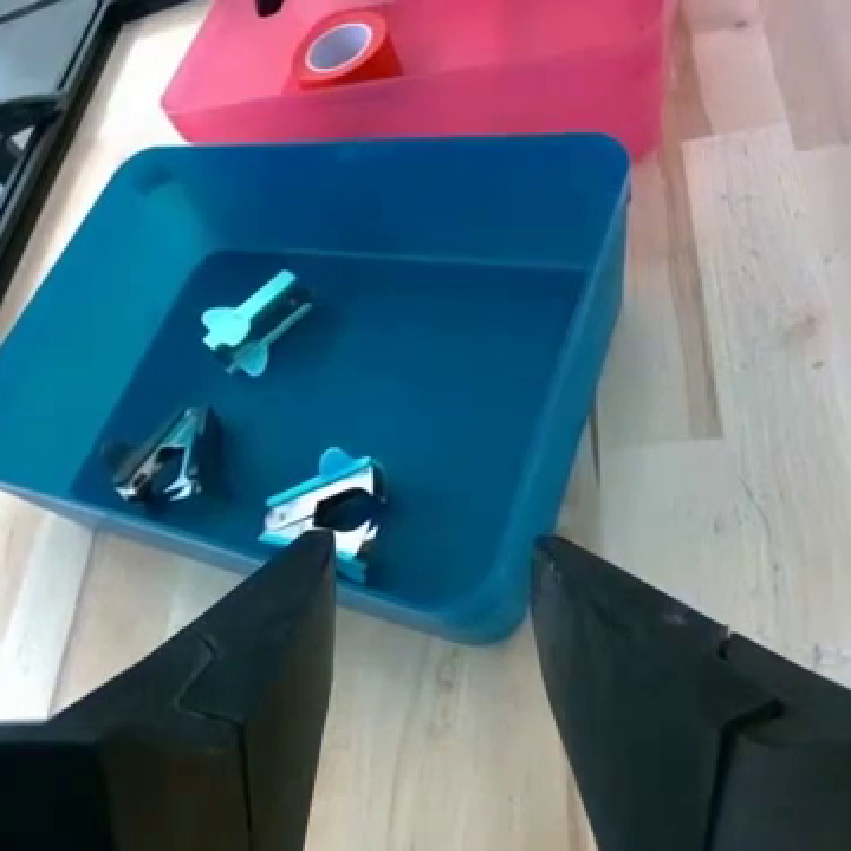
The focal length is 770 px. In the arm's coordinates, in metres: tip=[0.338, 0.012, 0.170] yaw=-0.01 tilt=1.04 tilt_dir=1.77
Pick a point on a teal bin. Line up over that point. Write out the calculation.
Teal bin: at (447, 237)
Going straight down, the gripper lands at: (578, 806)
Gap right in the image ≈ -0.014 m
Gap up in the image ≈ 0.229 m
Image right, in the arm's axes = (cos(yaw), sin(yaw)) = (cos(-0.01), sin(-0.01)) = (1.000, -0.010)
Image up, in the arm's axes = (-sin(yaw), cos(yaw)) = (0.010, 1.000)
Move = gap right × image right + gap up × image up = -0.014 × (1.000, -0.010) + 0.229 × (0.010, 1.000) = (-0.012, 0.229) m
New position = tip + move = (0.338, 0.012) + (-0.012, 0.229) = (0.326, 0.241) m
Length of the move = √((-0.012)² + 0.229²) = 0.229 m
Lined up to begin with (within 0.02 m)? 0.229 ≥ 0.02, so no
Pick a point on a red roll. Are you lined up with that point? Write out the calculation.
Red roll: at (343, 55)
Going straight down, the gripper lands at: (578, 806)
Gap right in the image ≈ -0.060 m
Gap up in the image ≈ 0.394 m
Image right, in the arm's axes = (cos(yaw), sin(yaw)) = (cos(-0.01), sin(-0.01)) = (1.000, -0.010)
Image up, in the arm's axes = (-sin(yaw), cos(yaw)) = (0.010, 1.000)
Move = gap right × image right + gap up × image up = -0.060 × (1.000, -0.010) + 0.394 × (0.010, 1.000) = (-0.056, 0.395) m
New position = tip + move = (0.338, 0.012) + (-0.056, 0.395) = (0.282, 0.407) m
Length of the move = √((-0.056)² + 0.395²) = 0.399 m
Lined up (within 0.02 m)? 0.399 ≥ 0.02, so no
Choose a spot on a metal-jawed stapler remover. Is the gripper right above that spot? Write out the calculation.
Metal-jawed stapler remover: at (244, 327)
Going straight down, the gripper lands at: (578, 806)
Gap right in the image ≈ -0.112 m
Gap up in the image ≈ 0.202 m
Image right, in the arm's axes = (cos(yaw), sin(yaw)) = (cos(-0.01), sin(-0.01)) = (1.000, -0.010)
Image up, in the arm's axes = (-sin(yaw), cos(yaw)) = (0.010, 1.000)
Move = gap right × image right + gap up × image up = -0.112 × (1.000, -0.010) + 0.202 × (0.010, 1.000) = (-0.110, 0.203) m
New position = tip + move = (0.338, 0.012) + (-0.110, 0.203) = (0.228, 0.215) m
Length of the move = √((-0.110)² + 0.203²) = 0.231 m
Lined up (within 0.02 m)? 0.231 ≥ 0.02, so no
